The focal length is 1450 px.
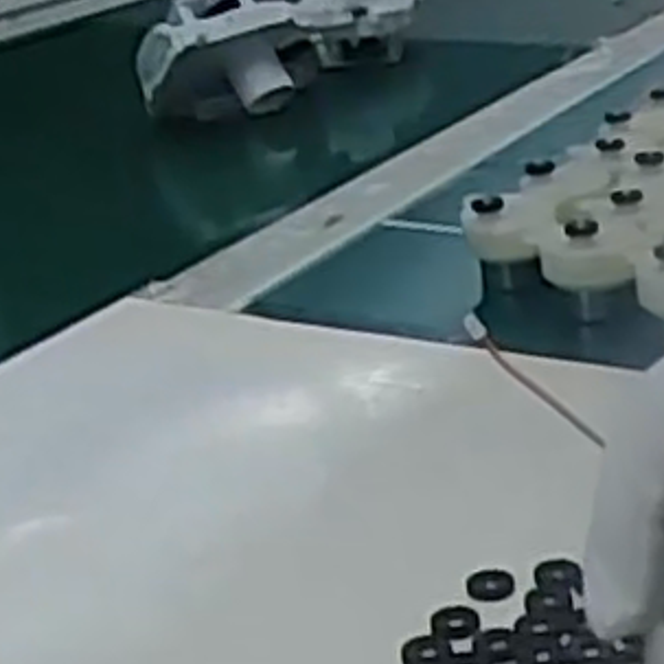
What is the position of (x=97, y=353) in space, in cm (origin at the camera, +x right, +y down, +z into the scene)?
(-7.3, 0.7, 46.6)

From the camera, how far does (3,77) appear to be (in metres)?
0.95

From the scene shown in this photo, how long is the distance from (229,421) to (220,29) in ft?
0.99

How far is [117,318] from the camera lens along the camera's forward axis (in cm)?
48.5

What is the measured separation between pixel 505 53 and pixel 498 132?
195 mm

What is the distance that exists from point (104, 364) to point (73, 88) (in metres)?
0.53

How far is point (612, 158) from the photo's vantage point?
514 millimetres

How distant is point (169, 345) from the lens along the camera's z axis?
47.4cm

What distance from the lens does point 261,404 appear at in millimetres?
440

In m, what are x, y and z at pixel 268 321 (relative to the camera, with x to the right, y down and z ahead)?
(-0.020, -0.003, 0.477)

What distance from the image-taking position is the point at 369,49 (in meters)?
0.80

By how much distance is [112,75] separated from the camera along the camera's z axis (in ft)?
3.16

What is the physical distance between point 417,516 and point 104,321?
13.8cm

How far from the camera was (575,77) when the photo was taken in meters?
0.74

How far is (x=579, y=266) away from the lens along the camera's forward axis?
0.44 metres

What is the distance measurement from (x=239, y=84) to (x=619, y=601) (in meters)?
0.51

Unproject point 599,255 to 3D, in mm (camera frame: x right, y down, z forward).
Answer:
(82, -24, 441)
